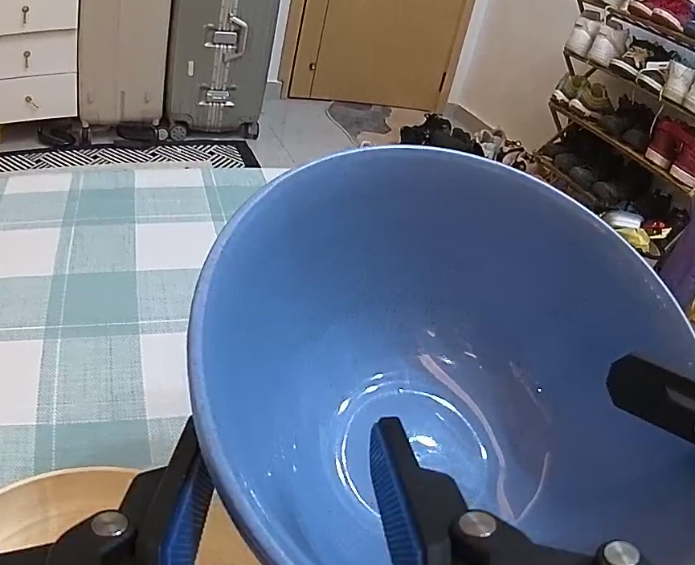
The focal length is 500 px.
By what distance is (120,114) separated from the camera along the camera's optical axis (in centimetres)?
195.0

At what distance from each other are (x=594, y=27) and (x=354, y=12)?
1460mm

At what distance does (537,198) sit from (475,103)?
326.6 centimetres

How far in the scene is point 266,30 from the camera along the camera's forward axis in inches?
77.57

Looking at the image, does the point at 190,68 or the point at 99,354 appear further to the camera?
the point at 190,68

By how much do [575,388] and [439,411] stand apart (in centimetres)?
6.3

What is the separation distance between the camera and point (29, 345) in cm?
37.3

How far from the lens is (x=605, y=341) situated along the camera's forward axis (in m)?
0.195

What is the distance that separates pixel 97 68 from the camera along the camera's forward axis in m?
1.764

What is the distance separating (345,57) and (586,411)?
305.7 centimetres

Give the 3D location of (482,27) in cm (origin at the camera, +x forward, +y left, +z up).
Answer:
(295.9, -96.1, 173.8)

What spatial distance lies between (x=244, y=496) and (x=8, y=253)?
51.8 cm

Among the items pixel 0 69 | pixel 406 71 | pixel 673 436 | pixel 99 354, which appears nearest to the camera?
pixel 673 436

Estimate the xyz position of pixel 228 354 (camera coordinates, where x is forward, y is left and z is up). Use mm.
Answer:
(131, 32, -20)

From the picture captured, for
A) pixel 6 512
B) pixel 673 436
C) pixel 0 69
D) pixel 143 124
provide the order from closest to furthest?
pixel 673 436 → pixel 6 512 → pixel 0 69 → pixel 143 124

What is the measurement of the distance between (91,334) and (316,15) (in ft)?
9.054

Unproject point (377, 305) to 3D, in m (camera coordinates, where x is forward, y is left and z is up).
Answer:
(0.206, -0.013, -0.009)

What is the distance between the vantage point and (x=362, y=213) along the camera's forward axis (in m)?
0.194

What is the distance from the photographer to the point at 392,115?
3.087m

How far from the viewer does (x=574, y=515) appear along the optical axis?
0.171 metres

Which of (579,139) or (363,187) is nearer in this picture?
(363,187)

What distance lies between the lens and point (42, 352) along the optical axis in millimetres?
373

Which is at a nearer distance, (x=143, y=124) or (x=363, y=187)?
(x=363, y=187)
